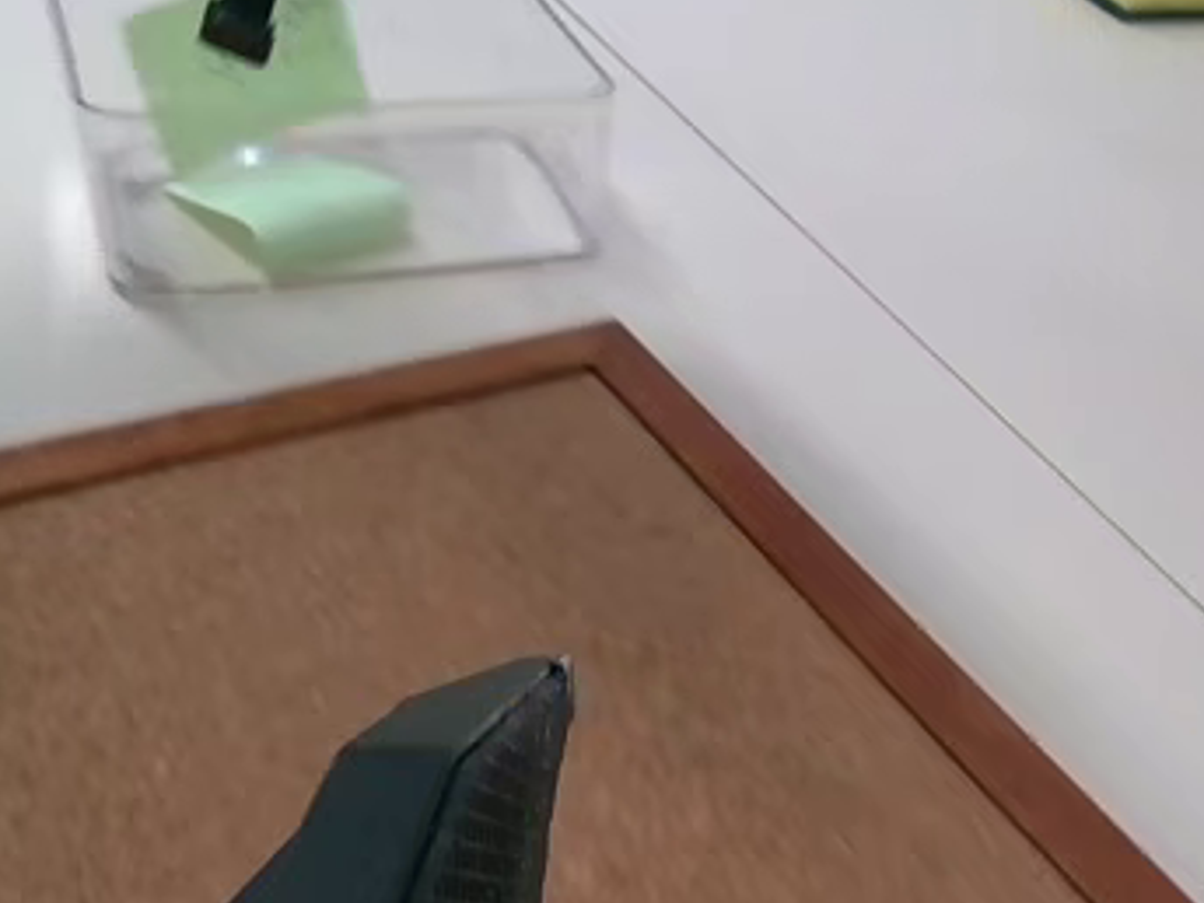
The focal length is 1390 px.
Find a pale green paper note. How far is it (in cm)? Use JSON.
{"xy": [295, 215], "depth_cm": 37.9}
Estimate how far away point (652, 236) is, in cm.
44.9
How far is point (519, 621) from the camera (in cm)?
28.8
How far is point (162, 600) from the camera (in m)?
0.275
